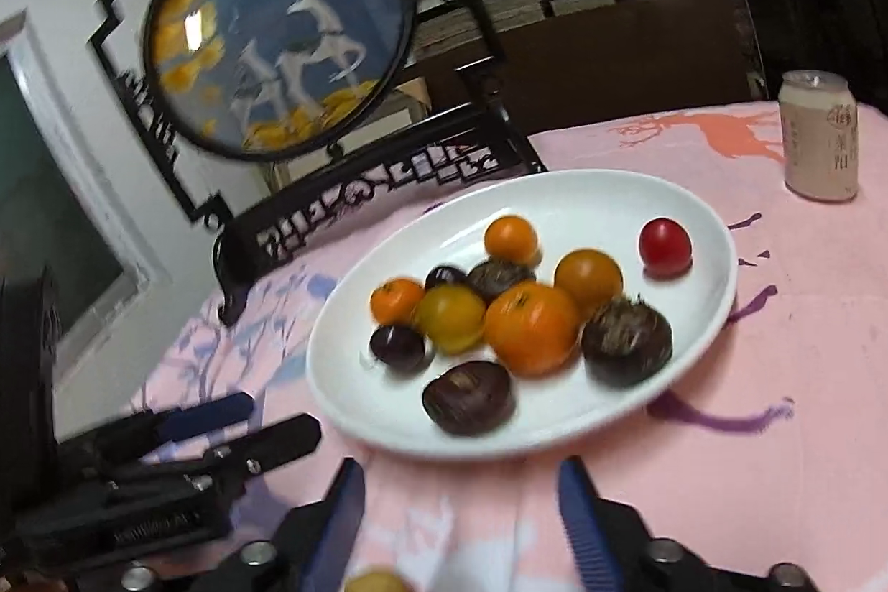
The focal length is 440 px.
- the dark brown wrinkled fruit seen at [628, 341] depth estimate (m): 0.174
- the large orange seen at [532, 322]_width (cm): 4.4
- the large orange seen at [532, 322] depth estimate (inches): 7.8
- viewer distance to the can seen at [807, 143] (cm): 21.1
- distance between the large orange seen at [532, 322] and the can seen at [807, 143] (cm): 24.7
